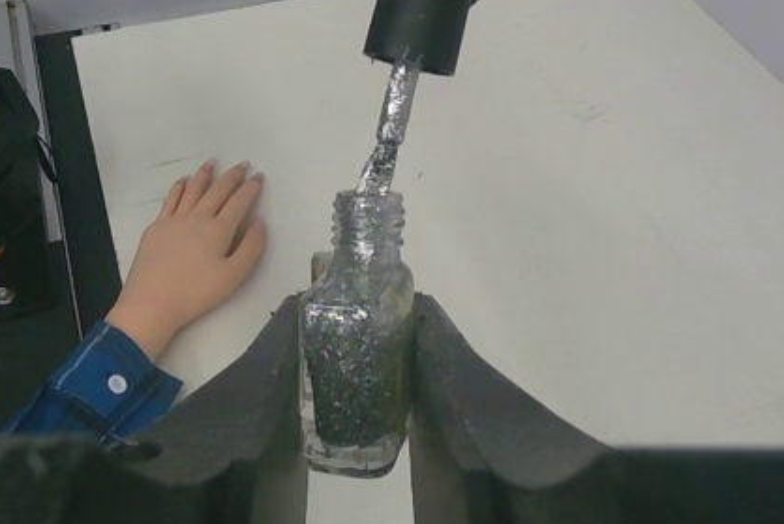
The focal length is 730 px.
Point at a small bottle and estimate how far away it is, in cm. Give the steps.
Position in the image: (355, 312)
Edge pixels: (357, 192), (357, 476)
Size in pixels = 476 - 192 = 284 px
True size ≈ 4.6 cm
Distance from the camera = focal length × true size / size in pixels = 730 × 4.6 / 284 = 11.8 cm
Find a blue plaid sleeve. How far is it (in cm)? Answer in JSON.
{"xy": [109, 389], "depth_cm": 45.7}
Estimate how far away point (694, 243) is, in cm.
63.4
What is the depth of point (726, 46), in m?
0.814
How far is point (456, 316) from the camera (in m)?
0.571
